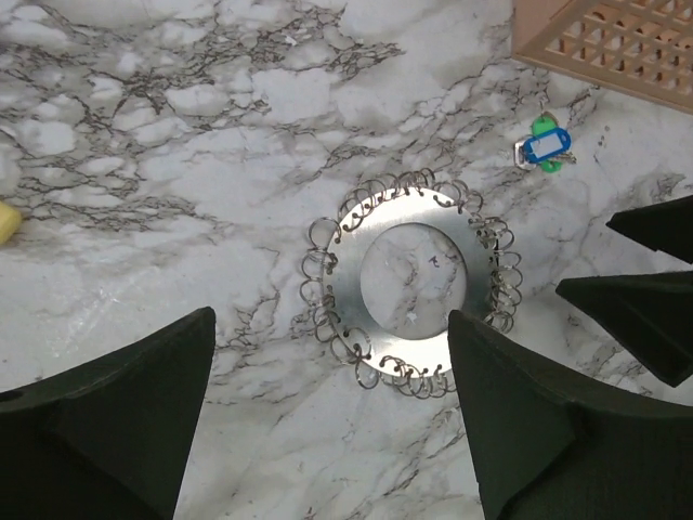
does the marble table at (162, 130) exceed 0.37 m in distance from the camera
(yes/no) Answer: No.
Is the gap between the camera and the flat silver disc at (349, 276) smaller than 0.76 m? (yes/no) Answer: Yes.
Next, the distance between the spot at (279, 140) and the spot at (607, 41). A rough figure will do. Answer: About 0.28 m.
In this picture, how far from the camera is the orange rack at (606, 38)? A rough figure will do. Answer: About 0.34 m.
